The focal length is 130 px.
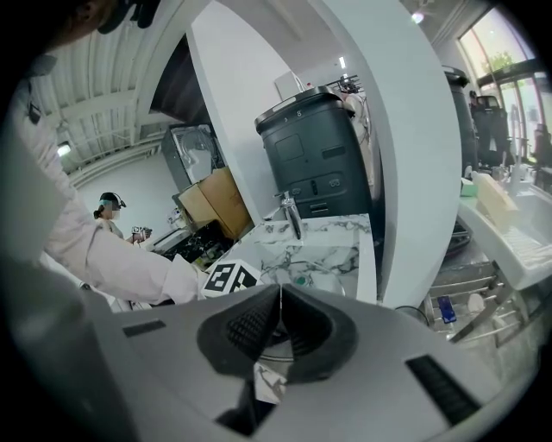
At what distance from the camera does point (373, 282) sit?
6.81 inches

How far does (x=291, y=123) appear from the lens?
1.909ft

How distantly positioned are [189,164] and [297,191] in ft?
4.359

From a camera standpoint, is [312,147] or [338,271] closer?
[338,271]

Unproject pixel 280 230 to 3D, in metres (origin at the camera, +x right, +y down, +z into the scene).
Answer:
(-0.001, 0.043, 0.532)

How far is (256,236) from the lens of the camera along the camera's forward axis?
1.766ft

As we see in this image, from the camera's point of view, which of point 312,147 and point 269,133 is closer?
point 312,147

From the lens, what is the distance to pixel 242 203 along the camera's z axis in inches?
37.29

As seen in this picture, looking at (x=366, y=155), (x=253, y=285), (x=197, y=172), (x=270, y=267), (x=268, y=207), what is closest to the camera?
(x=253, y=285)

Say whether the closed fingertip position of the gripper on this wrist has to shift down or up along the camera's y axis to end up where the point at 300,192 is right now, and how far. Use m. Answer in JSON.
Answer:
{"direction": "up", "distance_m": 0.221}

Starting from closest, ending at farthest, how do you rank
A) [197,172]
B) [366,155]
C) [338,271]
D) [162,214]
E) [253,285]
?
[253,285] < [338,271] < [197,172] < [366,155] < [162,214]

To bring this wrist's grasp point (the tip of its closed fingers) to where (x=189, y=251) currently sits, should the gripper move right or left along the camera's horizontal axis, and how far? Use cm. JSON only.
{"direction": "left", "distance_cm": 53.8}

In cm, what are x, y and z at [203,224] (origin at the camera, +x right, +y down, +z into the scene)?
(-54.6, 2.5, 83.3)

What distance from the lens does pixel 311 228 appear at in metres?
0.453

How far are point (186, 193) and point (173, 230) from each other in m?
0.653

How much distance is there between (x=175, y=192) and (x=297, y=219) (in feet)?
10.307

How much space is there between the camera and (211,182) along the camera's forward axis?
0.752m

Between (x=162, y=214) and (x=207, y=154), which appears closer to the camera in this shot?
(x=207, y=154)

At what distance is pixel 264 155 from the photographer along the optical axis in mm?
964

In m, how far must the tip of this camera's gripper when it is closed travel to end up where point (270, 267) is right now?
0.468

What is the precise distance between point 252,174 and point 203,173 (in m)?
0.908

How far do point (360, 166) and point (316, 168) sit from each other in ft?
0.777

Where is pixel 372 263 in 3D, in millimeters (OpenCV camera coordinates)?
(168, 80, 205)

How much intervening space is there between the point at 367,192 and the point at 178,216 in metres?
1.520

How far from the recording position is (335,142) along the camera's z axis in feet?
1.816

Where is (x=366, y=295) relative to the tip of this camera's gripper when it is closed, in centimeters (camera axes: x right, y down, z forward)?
(13.6, 6.0, 5.2)

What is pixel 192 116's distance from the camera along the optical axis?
1.538 metres
